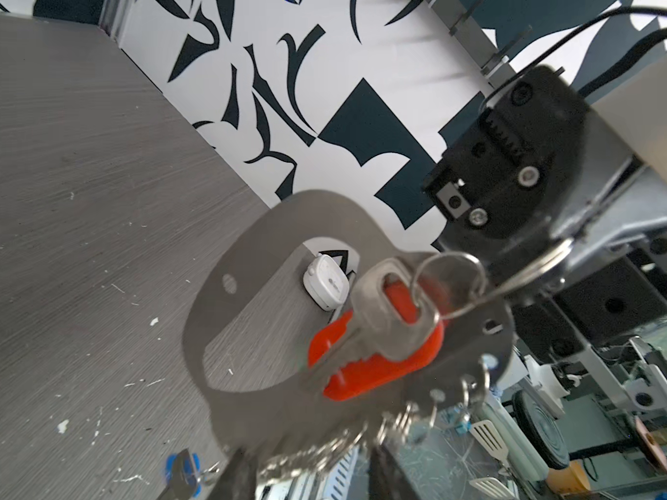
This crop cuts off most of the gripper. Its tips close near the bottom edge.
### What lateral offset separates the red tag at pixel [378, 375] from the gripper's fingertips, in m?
0.021 m to the right

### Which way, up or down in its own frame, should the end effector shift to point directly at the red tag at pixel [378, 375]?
up

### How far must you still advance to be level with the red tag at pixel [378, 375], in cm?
1.1 cm

